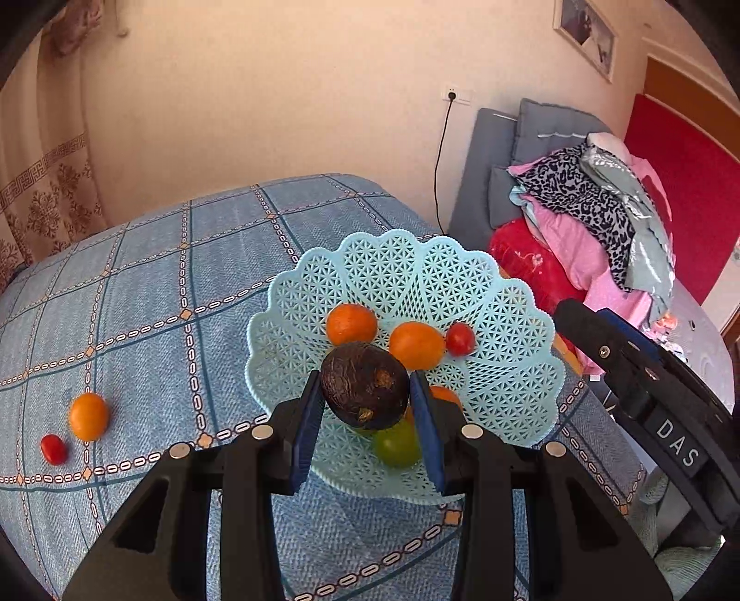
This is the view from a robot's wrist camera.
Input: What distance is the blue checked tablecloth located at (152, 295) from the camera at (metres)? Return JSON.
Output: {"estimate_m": 0.243}
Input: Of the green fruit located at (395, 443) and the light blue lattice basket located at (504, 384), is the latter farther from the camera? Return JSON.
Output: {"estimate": true}
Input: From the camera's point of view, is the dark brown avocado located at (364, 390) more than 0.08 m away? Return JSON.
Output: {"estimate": true}
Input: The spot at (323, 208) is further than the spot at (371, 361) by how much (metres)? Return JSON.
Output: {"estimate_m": 0.261}
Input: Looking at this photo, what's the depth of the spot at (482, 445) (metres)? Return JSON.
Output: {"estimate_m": 0.069}
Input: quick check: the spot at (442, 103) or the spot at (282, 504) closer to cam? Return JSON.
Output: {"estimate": "spot at (282, 504)"}
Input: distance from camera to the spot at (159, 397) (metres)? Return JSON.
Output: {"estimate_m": 0.177}
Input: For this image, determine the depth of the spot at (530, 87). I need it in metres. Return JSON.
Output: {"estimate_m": 1.063}
